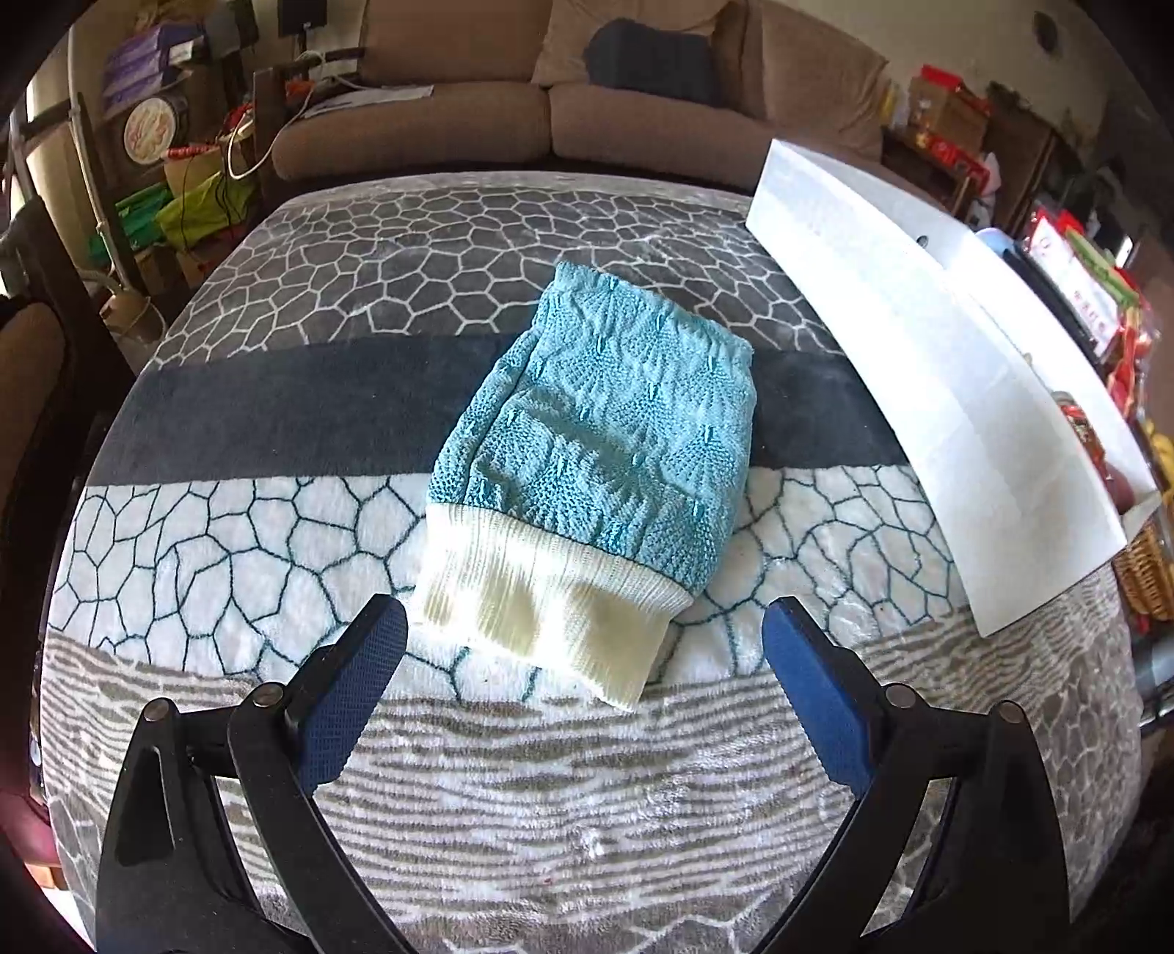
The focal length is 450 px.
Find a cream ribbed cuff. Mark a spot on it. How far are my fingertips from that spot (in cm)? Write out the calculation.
Where the fingertips would meet: pixel (583, 591), depth ~ 13.1 cm
Cream ribbed cuff: pixel (552, 601), depth ~ 14.3 cm
Forward = object depth - fingertip depth = 14.3 - 13.1 = 1.2 cm
Right of the fingertips ~ -1.0 cm
Down from the fingertips ~ 0.7 cm
Total distance = sqrt(forward**2 + right**2 + down**2) = sqrt(1.2**2 + (-1.0)**2 + 0.7**2) = 1.7 cm
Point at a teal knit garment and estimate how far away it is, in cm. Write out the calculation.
Location: (605, 432)
Opposite edges: (488, 376), (747, 468)
Apparent size = sqrt((747 - 488)**2 + (468 - 376)**2) = 275 px
True size ~ 12.2 cm
Depth = focal length * true size / apparent size = 450 * 12.2 / 275 = 20.0 cm
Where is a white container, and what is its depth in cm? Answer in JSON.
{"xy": [935, 326], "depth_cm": 18.1}
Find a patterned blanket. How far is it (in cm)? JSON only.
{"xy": [503, 809], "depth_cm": 11.5}
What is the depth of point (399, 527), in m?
0.169
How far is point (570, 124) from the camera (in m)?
0.711
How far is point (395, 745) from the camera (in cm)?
12.2
